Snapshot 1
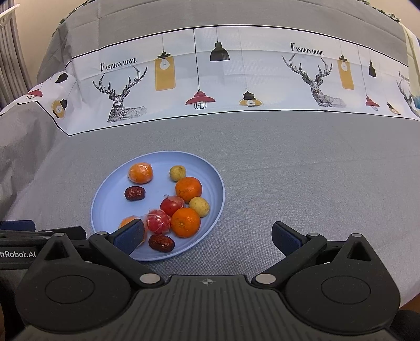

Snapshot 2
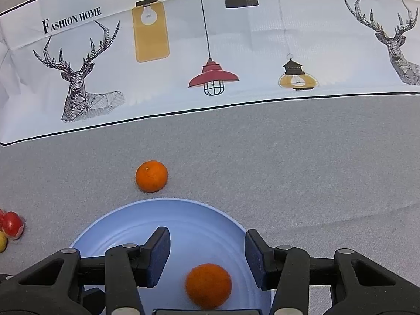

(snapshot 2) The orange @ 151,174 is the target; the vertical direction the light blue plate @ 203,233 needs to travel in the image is up.
